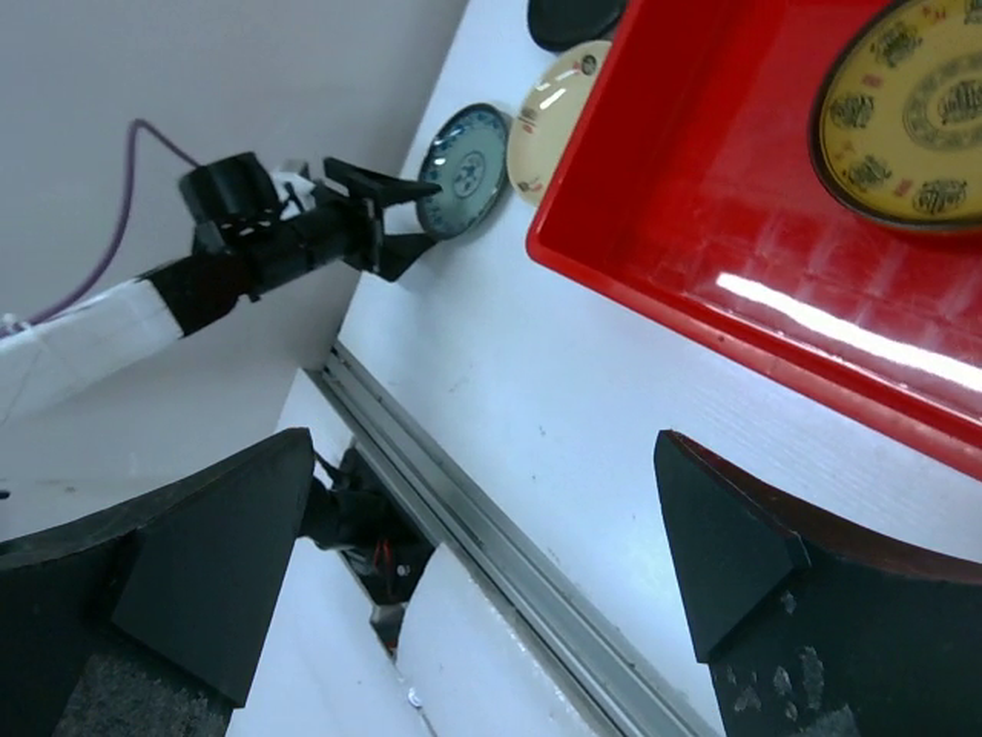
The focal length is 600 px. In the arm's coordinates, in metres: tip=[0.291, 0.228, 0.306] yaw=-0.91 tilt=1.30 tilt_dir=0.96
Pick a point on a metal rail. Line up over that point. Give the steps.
Metal rail: pixel (507, 555)
Where the gripper would land: (856, 503)
Offset right in the image ≈ -0.286 m
Offset up in the image ≈ -0.030 m
Image right, in the arm's axes = (cos(yaw), sin(yaw)) = (cos(-0.91), sin(-0.91)) = (0.614, -0.790)
Image up, in the arm's axes = (-sin(yaw), cos(yaw)) = (0.790, 0.614)
Move = offset right × image right + offset up × image up = -0.286 × (0.614, -0.790) + (-0.030) × (0.790, 0.614) = (-0.199, 0.208) m
Target = tip + move = (0.291, 0.228) + (-0.199, 0.208) = (0.092, 0.436) m
Length of the move = √((-0.199)² + 0.208²) = 0.288 m
Lined up before moving (within 0.02 m)? 0.288 ≥ 0.02, so no
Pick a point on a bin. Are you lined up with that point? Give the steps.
Bin: pixel (691, 154)
Where the gripper would land: (856, 503)
Offset right in the image ≈ -0.071 m
Offset up in the image ≈ 0.260 m
Image right, in the arm's axes = (cos(yaw), sin(yaw)) = (cos(-0.91), sin(-0.91)) = (0.614, -0.790)
Image up, in the arm's axes = (-sin(yaw), cos(yaw)) = (0.790, 0.614)
Move = offset right × image right + offset up × image up = -0.071 × (0.614, -0.790) + 0.260 × (0.790, 0.614) = (0.162, 0.216) m
Target = tip + move = (0.291, 0.228) + (0.162, 0.216) = (0.453, 0.444) m
Length of the move = √(0.162² + 0.216²) = 0.270 m
Lined up (within 0.02 m)? 0.270 ≥ 0.02, so no
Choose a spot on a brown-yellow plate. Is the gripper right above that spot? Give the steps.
Brown-yellow plate: pixel (906, 108)
Where the gripper would land: (856, 503)
Offset right in the image ≈ 0.068 m
Offset up in the image ≈ 0.209 m
Image right, in the arm's axes = (cos(yaw), sin(yaw)) = (cos(-0.91), sin(-0.91)) = (0.614, -0.790)
Image up, in the arm's axes = (-sin(yaw), cos(yaw)) = (0.790, 0.614)
Move = offset right × image right + offset up × image up = 0.068 × (0.614, -0.790) + 0.209 × (0.790, 0.614) = (0.207, 0.075) m
Target = tip + move = (0.291, 0.228) + (0.207, 0.075) = (0.498, 0.303) m
Length of the move = √(0.207² + 0.075²) = 0.220 m
Lined up (within 0.02 m)? 0.220 ≥ 0.02, so no
